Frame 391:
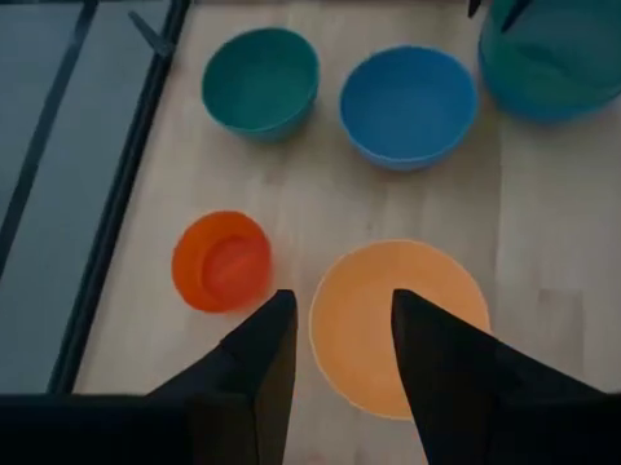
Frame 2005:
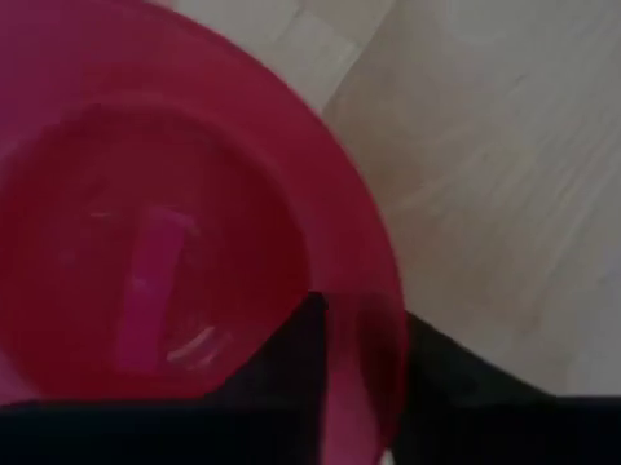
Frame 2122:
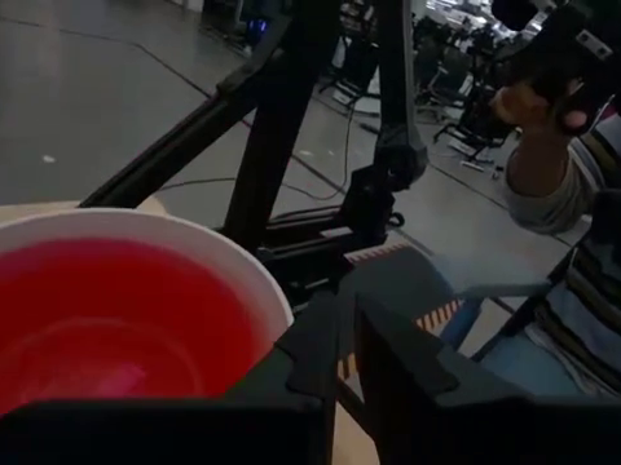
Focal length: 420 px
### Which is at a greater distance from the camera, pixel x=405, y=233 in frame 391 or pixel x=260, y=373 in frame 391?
pixel x=405, y=233 in frame 391

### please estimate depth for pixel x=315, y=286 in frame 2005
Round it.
approx. 0.12 m

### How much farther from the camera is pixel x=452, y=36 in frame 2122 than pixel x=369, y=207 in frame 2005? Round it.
4.50 m

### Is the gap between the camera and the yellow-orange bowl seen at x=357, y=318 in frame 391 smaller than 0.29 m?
no

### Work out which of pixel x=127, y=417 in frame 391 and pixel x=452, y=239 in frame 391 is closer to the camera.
pixel x=127, y=417 in frame 391

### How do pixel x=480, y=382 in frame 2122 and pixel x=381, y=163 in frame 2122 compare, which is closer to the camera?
pixel x=480, y=382 in frame 2122

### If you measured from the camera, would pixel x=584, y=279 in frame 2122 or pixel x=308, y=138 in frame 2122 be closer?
pixel x=584, y=279 in frame 2122

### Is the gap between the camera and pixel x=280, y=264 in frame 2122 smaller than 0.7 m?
yes

